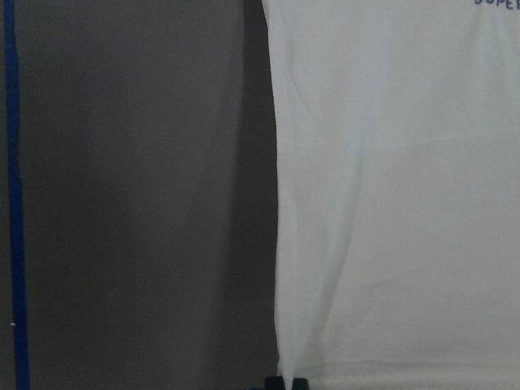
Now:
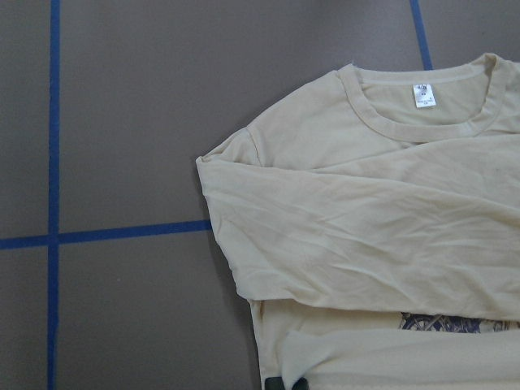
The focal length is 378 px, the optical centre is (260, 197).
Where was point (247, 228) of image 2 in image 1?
out of view
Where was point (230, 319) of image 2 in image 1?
out of view
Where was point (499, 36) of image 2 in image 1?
out of view
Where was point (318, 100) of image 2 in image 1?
out of view
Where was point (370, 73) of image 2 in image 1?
out of view
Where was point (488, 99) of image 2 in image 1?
out of view
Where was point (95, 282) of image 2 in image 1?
out of view
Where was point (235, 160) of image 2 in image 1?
out of view
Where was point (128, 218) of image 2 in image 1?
out of view
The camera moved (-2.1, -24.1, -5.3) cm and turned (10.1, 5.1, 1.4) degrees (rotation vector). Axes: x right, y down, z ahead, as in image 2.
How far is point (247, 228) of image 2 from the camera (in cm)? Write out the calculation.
In image 1: out of view, so can't triangulate
Depth ≈ 36.6 cm
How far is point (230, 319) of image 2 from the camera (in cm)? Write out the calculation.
In image 1: out of view, so can't triangulate
Depth ≈ 35.0 cm
